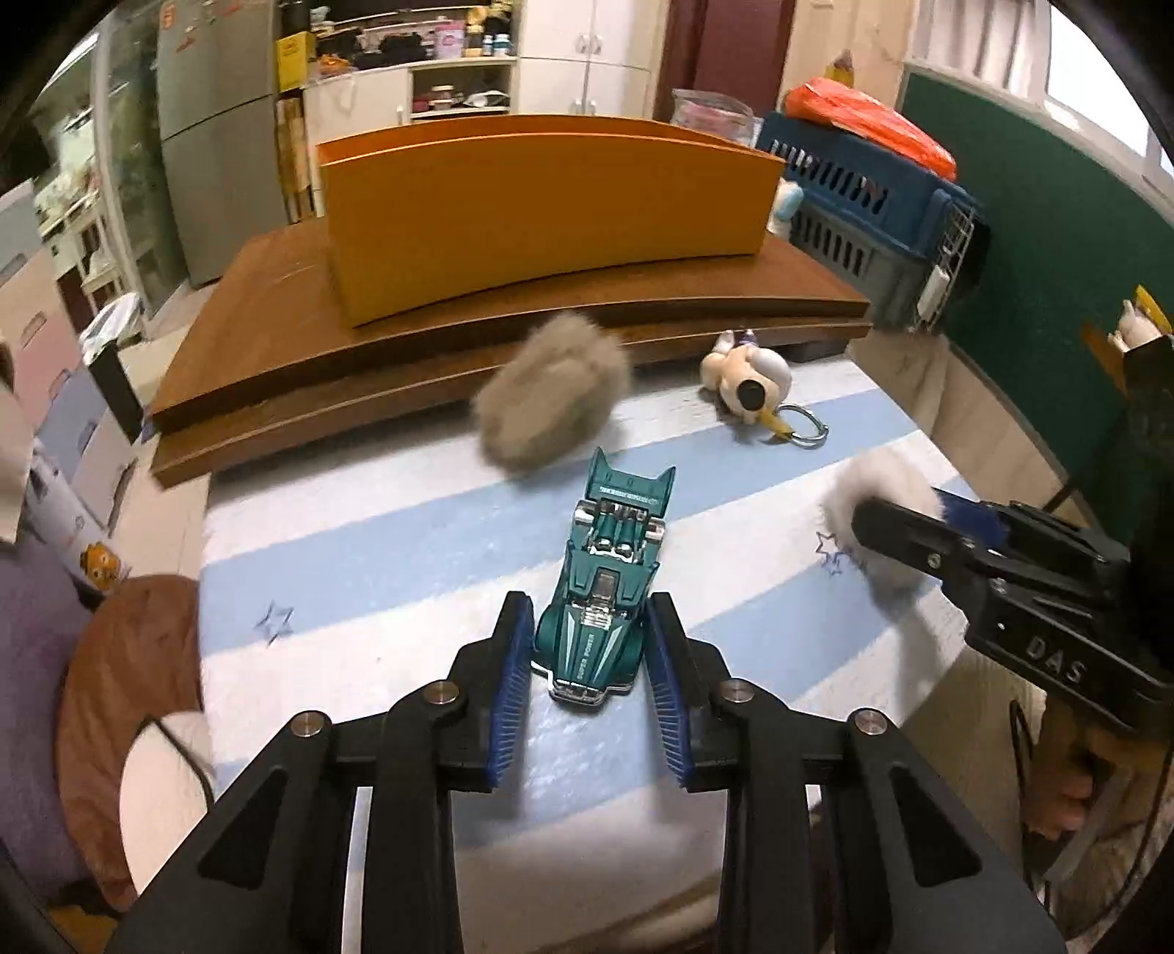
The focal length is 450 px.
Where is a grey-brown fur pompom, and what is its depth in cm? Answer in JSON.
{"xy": [549, 401], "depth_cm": 13.9}
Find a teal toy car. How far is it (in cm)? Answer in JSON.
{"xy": [607, 588], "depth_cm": 11.0}
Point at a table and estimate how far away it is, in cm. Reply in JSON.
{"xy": [351, 544], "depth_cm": 13.8}
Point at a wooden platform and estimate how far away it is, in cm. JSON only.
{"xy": [241, 360], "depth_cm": 13.7}
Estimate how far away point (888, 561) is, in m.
0.14
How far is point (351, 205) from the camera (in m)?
0.11
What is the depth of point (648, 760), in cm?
10.5
